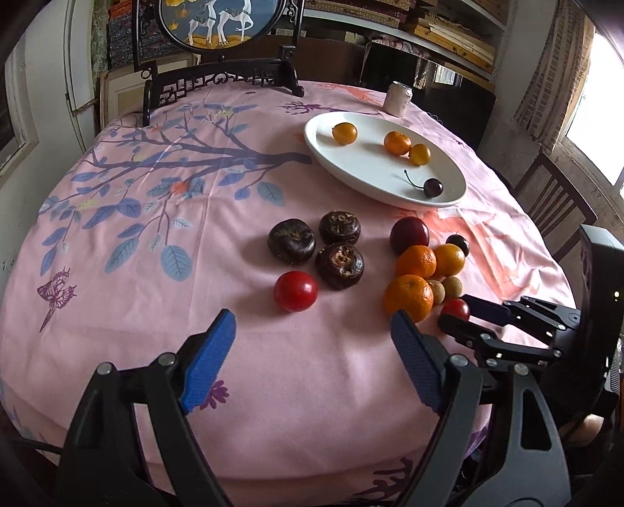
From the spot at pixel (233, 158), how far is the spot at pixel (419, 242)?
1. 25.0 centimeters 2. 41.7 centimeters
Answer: 1
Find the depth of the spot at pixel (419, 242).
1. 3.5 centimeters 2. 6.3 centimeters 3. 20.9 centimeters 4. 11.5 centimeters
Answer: 3
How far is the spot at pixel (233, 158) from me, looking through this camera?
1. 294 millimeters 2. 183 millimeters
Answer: 1
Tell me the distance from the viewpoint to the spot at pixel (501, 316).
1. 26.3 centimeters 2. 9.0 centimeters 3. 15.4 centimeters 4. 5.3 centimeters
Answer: 3
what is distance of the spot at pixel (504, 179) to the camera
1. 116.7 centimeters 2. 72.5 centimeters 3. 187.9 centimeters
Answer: 1
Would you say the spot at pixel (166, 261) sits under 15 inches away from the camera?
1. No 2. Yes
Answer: 2
